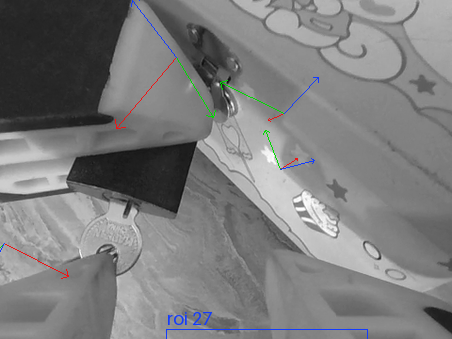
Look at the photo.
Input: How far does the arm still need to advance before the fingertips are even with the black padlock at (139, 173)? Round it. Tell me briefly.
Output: The black padlock at (139, 173): 2 cm.
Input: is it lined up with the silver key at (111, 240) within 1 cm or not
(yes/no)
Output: no
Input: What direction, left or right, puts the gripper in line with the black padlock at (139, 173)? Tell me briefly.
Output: Hmm, left.
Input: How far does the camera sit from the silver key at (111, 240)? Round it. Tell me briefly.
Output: 10 cm.
